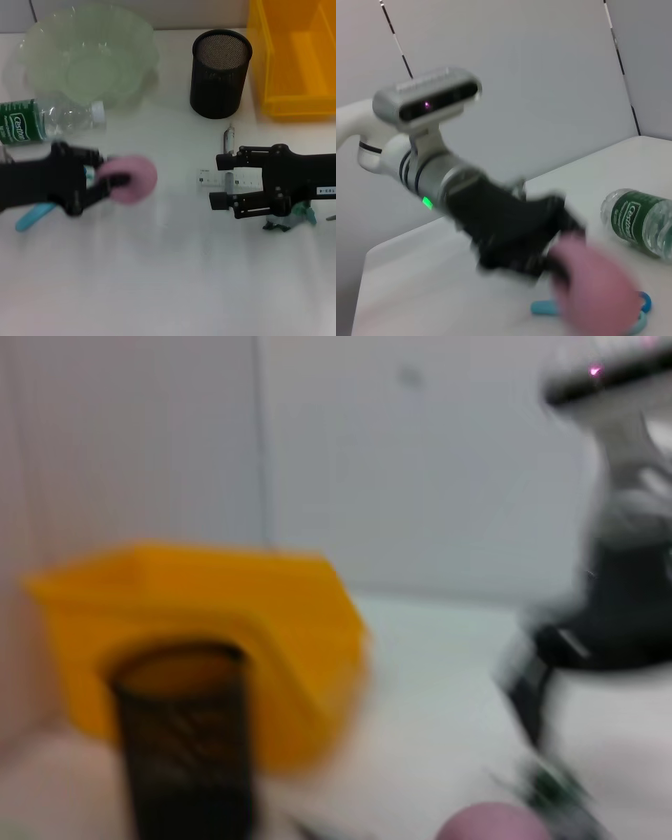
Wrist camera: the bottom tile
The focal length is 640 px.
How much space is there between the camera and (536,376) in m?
0.728

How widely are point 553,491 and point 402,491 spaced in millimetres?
179

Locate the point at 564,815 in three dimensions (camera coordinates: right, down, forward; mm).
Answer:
(132, 126, 364)

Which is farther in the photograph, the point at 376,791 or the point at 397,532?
the point at 397,532

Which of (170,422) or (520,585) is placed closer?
(170,422)

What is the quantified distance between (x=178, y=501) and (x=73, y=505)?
6.36 inches

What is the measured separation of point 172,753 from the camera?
33.6 centimetres

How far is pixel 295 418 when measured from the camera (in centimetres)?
83.7

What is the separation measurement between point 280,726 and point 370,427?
1.598 feet

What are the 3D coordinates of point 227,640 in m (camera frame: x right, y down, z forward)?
(-0.062, 0.030, 0.389)

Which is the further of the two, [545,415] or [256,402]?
[256,402]

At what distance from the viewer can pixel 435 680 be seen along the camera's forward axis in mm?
578

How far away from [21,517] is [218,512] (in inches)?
12.07

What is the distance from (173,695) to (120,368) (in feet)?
1.218

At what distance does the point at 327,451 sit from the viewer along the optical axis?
0.835 meters

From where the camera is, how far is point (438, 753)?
0.464 m

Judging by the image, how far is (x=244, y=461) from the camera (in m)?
0.829

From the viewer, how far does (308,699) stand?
416 millimetres

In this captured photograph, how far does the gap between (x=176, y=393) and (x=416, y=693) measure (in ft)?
1.286

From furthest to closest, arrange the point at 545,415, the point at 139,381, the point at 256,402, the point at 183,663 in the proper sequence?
the point at 256,402
the point at 545,415
the point at 139,381
the point at 183,663

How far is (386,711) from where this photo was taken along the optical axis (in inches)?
20.66

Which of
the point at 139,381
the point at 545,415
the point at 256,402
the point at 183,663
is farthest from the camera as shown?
the point at 256,402

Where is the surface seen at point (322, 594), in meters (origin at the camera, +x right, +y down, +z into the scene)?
(-0.006, 0.002, 0.526)
